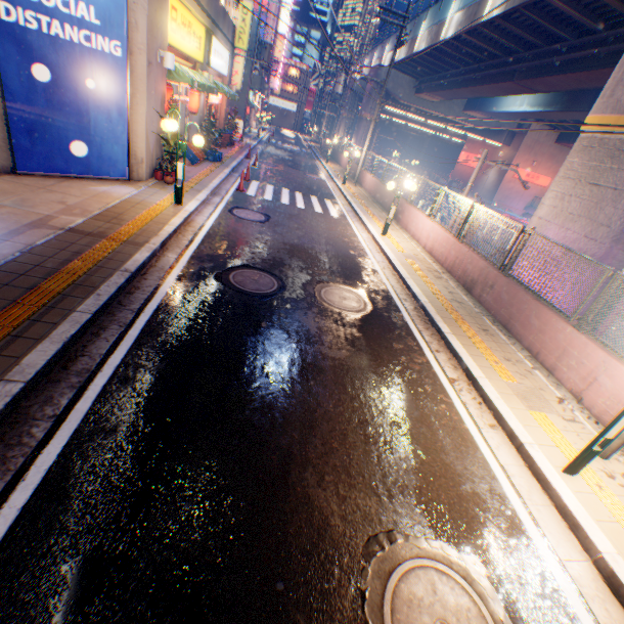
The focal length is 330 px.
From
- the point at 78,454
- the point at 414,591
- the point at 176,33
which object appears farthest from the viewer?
the point at 176,33

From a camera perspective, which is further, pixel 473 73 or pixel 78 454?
pixel 473 73

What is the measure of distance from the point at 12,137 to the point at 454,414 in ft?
37.0

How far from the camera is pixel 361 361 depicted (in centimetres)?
569

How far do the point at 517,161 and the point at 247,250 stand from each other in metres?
39.4

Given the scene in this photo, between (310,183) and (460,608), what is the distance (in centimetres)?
2036

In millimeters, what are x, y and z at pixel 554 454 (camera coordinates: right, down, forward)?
(3454, 2024, 4608)

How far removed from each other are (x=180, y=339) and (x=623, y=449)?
7074mm

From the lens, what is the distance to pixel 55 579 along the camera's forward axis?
8.04 ft

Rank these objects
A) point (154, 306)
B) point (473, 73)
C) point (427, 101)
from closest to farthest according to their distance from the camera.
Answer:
point (154, 306)
point (473, 73)
point (427, 101)

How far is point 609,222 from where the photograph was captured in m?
7.49

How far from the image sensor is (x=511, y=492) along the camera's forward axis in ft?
13.5

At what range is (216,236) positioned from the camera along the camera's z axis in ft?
29.1

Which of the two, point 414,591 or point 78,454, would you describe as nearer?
point 414,591

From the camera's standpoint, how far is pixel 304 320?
6.36 m

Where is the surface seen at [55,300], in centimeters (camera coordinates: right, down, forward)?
(-363, -17, 472)

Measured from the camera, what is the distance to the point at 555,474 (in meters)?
4.29

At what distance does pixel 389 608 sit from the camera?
110 inches

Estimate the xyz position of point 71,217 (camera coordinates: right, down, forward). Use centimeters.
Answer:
(-517, -204, 711)

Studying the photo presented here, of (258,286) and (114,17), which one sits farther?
(114,17)

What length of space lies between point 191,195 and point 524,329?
1029cm

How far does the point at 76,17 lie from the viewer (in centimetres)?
757

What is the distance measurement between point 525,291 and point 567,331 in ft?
5.23
